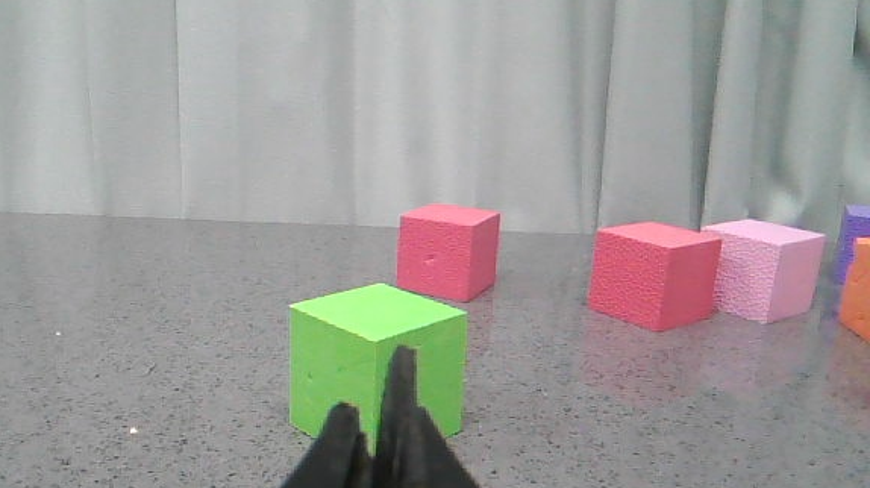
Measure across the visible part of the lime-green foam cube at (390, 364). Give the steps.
Physical size ≈ 8.1 cm
Edges: (291, 364), (464, 364)
Size in the image = 464 - 291 = 173 px
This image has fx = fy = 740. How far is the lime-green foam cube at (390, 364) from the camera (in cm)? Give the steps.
Depth = focal length * physical size / size in the image = 740 * 8.1 / 173 = 34.6 cm
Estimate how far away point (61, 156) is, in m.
0.779
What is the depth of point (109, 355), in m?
0.437
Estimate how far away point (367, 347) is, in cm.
31.0
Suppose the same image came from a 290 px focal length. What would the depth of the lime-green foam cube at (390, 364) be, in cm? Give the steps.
Depth = focal length * physical size / size in the image = 290 * 8.1 / 173 = 13.6 cm
